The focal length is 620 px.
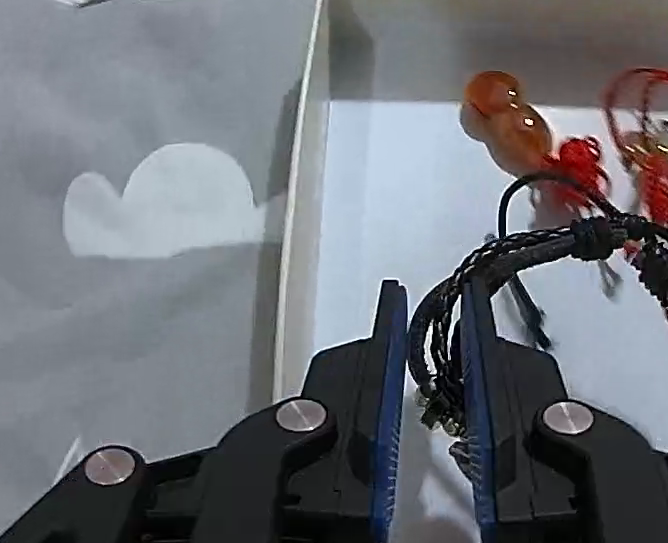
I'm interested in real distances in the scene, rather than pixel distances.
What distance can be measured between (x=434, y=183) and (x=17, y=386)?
5.31 inches

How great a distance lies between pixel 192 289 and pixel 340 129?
64mm

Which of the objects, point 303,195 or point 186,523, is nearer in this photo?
point 186,523

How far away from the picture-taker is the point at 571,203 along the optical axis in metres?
0.165

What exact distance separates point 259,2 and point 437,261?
10.7 cm

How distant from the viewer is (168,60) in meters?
0.189

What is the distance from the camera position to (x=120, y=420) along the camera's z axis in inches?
6.14

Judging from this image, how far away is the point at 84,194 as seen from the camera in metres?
0.176

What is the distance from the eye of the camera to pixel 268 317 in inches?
6.40

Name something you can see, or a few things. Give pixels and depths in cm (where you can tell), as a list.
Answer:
- black braided cord bracelet (592,301)
- white tray (323,69)
- red cord charm (653,130)
- orange gourd pendant (506,121): 16.7 cm

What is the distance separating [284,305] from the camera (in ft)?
0.430

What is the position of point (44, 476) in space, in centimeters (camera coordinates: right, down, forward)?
(-8.1, 5.9, 15.2)

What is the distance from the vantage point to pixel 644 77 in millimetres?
168

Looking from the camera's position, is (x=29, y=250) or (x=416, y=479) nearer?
(x=416, y=479)

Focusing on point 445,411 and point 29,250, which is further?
point 29,250

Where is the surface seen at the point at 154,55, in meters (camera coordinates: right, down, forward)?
(-0.061, -0.068, 0.190)

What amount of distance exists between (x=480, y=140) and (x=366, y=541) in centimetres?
13.3

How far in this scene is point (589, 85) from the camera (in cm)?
17.4
